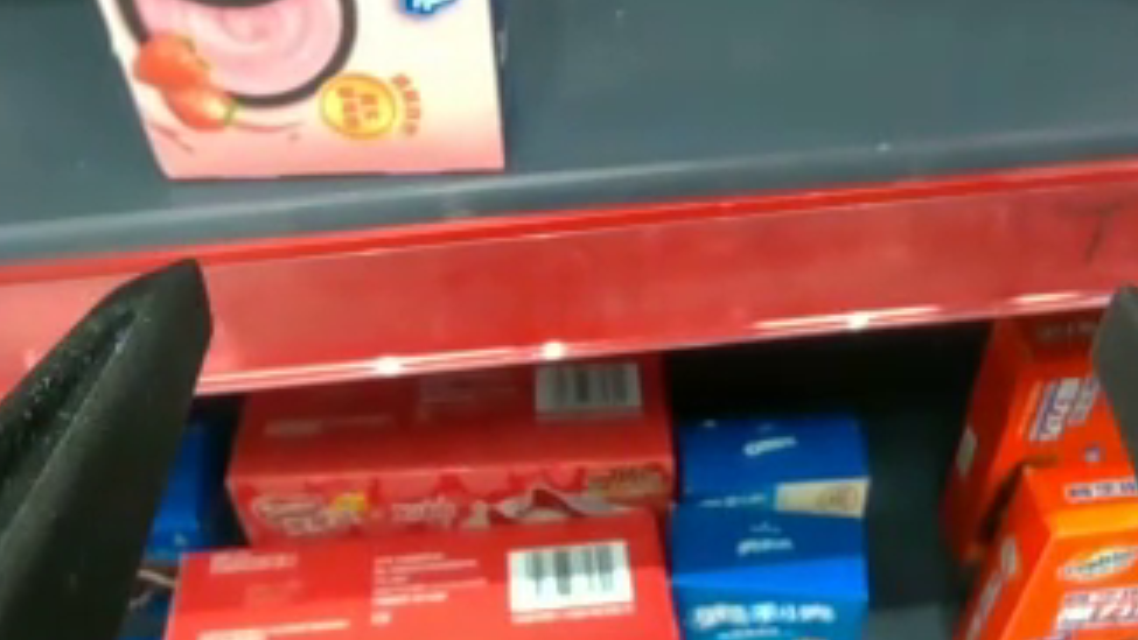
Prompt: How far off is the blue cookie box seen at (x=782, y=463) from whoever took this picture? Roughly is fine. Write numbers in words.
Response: twenty-four inches

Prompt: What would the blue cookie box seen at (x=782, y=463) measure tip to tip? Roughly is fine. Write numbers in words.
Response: four inches

